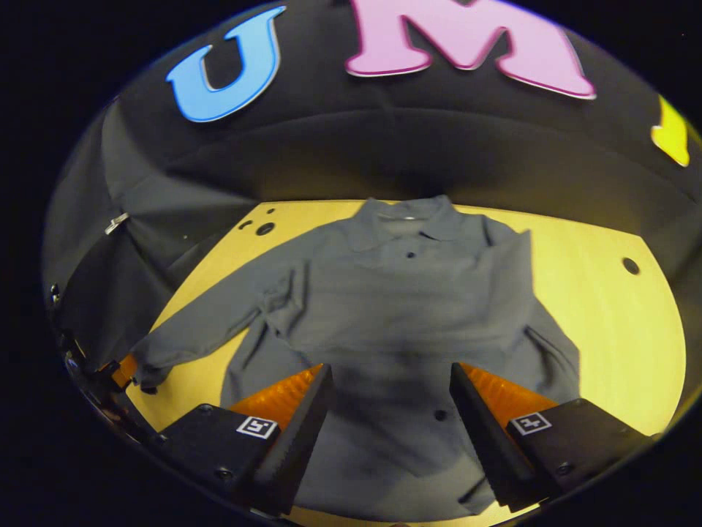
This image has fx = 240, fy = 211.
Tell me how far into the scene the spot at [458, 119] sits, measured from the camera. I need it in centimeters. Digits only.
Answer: 26.3
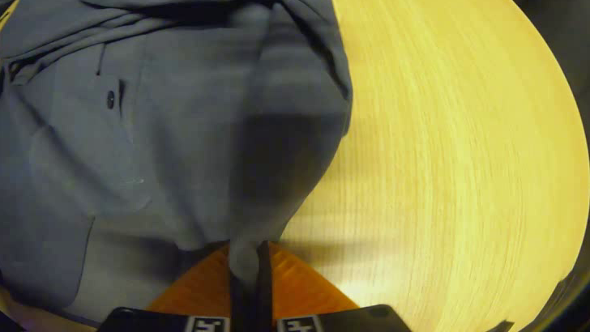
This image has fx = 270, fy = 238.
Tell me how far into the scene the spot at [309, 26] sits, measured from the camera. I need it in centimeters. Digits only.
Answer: 16.2
